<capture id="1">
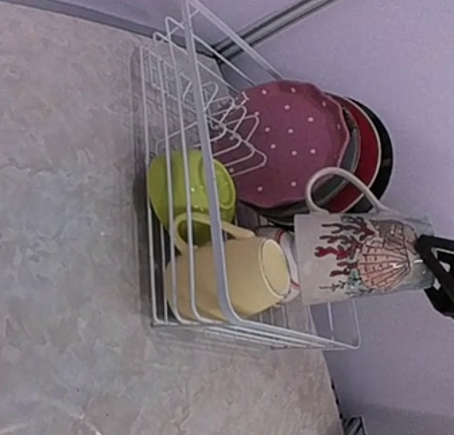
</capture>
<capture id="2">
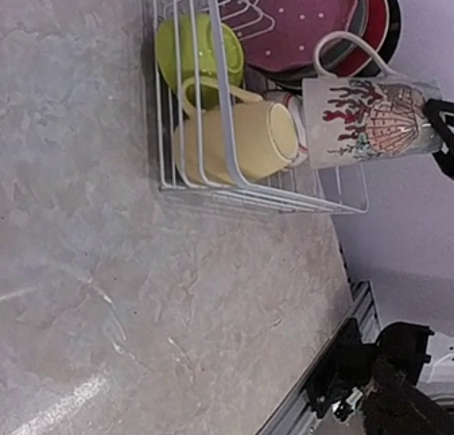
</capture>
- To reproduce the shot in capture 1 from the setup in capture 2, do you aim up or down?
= up
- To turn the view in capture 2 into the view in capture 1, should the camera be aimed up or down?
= up
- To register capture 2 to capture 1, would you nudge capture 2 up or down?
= down
